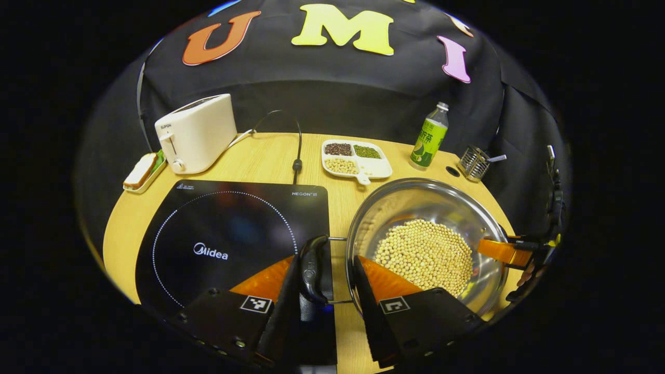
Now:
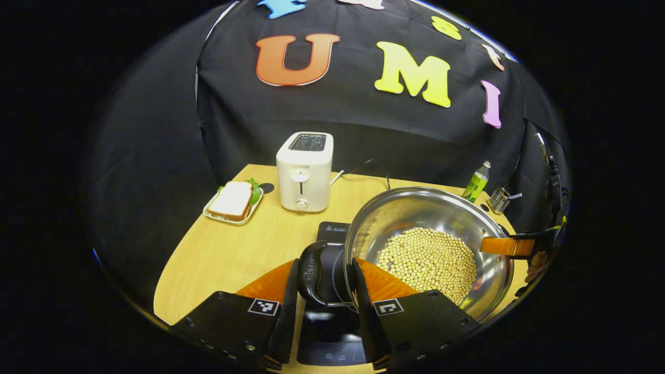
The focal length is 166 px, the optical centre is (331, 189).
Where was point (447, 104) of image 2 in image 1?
[388, 52]
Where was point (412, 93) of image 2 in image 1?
[339, 43]
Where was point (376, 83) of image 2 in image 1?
[293, 39]
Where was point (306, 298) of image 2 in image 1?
on the gripper
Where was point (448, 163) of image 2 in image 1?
[399, 120]
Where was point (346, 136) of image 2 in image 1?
[262, 95]
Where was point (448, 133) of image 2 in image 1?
[394, 83]
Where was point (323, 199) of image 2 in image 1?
[198, 158]
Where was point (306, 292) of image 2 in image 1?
on the gripper
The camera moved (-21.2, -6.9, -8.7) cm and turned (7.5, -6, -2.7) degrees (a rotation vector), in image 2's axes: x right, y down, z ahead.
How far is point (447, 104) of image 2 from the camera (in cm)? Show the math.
Match in image 1: (388, 52)
Lens distortion: too large to triangulate
Estimated depth: about 46.5 cm
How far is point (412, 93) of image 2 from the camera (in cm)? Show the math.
Match in image 1: (339, 43)
Lens distortion: too large to triangulate
Estimated depth: about 46.0 cm
